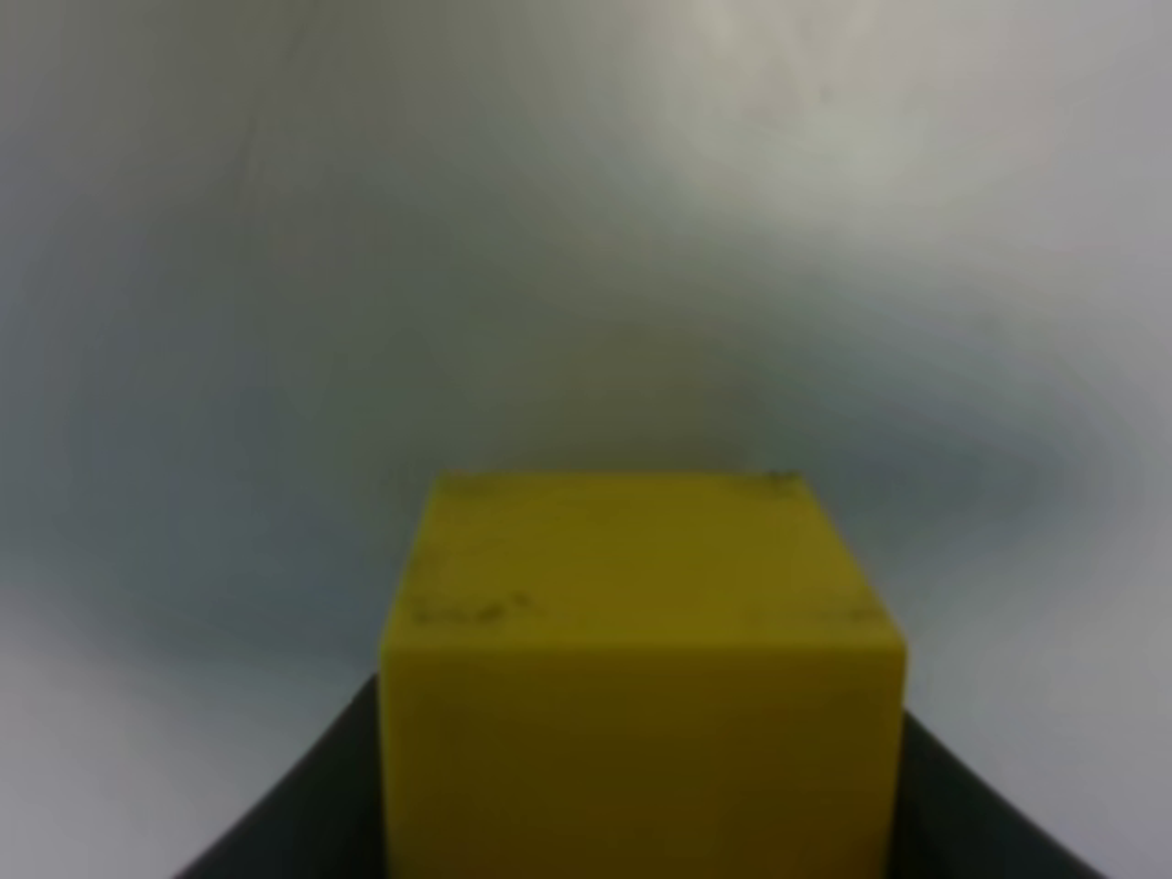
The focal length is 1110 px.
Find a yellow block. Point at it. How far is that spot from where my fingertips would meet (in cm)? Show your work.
Where the fingertips would meet: pixel (626, 717), depth ≈ 12.4 cm
Yellow block: pixel (641, 678), depth ≈ 8.2 cm
Forward = object depth - fingertip depth = 8.2 - 12.4 = -4.2 cm
Right of the fingertips ≈ 0.0 cm
Down from the fingertips ≈ -1.3 cm
Straight-line distance = √(forward² + right² + down²) = √((-4.2)² + 0.0² + (-1.3)²) = 4.4 cm
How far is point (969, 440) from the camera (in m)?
0.125
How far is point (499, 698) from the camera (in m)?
0.082
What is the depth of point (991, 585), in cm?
13.4
